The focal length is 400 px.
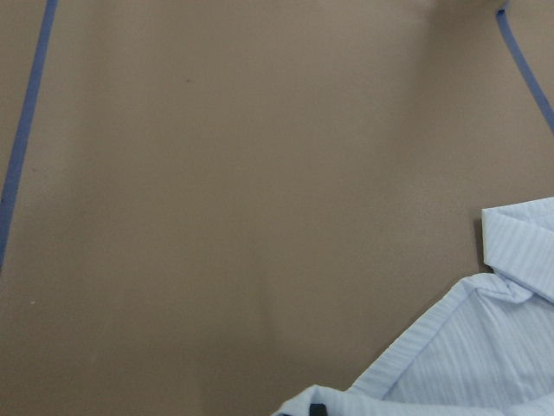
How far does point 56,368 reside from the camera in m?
0.221

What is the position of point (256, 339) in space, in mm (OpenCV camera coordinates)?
(-12, 74, 231)

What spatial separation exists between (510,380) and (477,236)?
0.289 ft

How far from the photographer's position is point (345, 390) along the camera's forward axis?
21.9cm

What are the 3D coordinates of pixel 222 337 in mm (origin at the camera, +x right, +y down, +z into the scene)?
(-31, 73, 231)

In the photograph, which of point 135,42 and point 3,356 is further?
point 135,42

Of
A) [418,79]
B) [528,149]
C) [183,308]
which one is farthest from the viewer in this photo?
[418,79]

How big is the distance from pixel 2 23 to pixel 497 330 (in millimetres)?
447

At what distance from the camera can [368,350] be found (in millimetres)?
229

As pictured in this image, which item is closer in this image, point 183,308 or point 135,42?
point 183,308

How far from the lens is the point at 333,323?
0.773ft

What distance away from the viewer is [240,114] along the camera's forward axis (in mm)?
306

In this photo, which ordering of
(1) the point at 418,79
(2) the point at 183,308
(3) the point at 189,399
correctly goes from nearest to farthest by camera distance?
(3) the point at 189,399 → (2) the point at 183,308 → (1) the point at 418,79

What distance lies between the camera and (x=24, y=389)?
0.709 feet

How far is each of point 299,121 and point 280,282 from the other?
12.6cm

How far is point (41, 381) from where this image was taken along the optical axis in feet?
0.715

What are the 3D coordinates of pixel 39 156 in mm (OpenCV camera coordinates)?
(-169, -38, 284)

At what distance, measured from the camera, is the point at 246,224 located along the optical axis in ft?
0.865

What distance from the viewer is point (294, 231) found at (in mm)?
262

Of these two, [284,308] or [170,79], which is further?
[170,79]

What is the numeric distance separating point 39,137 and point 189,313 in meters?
0.175

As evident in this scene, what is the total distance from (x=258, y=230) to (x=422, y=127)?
0.149 metres

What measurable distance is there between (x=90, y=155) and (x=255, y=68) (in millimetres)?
144
